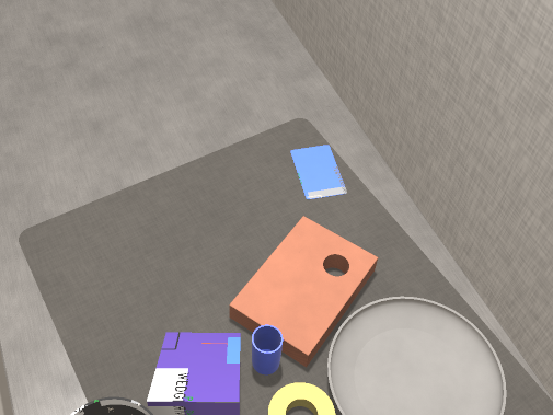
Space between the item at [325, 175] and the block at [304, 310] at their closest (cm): 4.7
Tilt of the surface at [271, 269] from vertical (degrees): 90
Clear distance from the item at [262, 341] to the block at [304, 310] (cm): 0.4
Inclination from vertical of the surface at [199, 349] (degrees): 50
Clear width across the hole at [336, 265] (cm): 3.0
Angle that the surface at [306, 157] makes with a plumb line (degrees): 90
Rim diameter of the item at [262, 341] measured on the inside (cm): 2.8
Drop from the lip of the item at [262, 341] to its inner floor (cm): 5.0
